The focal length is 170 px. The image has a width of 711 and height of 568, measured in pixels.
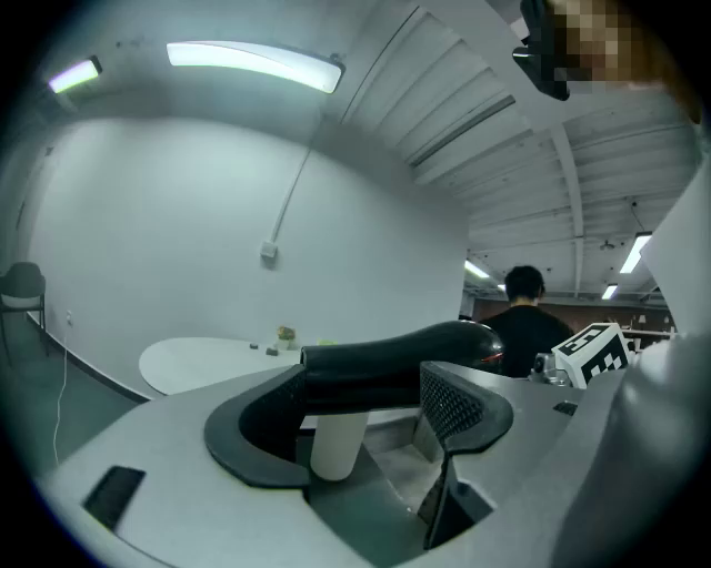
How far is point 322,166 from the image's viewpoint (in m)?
1.097

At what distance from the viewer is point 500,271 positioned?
298.9 centimetres

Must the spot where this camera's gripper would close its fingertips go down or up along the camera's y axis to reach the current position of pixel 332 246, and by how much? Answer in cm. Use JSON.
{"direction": "up", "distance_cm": 32.0}

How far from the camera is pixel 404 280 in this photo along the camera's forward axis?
144.4 cm

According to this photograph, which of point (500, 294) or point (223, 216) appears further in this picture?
point (500, 294)

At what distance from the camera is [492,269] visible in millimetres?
3017

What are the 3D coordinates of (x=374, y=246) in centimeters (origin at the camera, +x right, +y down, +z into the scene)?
(11.5, -29.8, 130.4)

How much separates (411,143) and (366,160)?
1.572 ft

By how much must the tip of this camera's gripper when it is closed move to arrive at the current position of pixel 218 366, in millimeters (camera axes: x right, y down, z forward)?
(-639, 314, 458)

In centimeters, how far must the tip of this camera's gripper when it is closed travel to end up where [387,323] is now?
131.6

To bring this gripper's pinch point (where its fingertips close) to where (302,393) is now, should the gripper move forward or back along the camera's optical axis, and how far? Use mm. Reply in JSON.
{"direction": "back", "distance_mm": 30}

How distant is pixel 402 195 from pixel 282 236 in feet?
3.633

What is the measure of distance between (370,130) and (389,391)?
1841 mm

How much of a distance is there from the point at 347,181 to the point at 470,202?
59.56 inches

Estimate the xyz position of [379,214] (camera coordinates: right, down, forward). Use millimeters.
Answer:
(156, -575, 1313)

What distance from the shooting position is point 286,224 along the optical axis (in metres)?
1.013

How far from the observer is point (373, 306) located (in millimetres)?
1318

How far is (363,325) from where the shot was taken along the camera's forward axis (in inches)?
50.47

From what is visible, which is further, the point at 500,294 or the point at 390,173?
the point at 500,294

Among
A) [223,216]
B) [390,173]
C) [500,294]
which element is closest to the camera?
[223,216]

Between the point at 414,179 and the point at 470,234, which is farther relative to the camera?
the point at 470,234

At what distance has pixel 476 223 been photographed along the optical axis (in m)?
1.989

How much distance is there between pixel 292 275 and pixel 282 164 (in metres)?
0.799

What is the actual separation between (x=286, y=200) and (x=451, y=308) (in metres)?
1.913

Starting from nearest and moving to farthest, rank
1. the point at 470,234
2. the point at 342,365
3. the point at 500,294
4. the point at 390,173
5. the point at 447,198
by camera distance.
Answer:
1. the point at 342,365
2. the point at 390,173
3. the point at 447,198
4. the point at 470,234
5. the point at 500,294

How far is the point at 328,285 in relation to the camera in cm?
115.4

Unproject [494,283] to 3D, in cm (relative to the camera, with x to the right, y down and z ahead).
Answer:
(308.4, -2.1, 324.9)
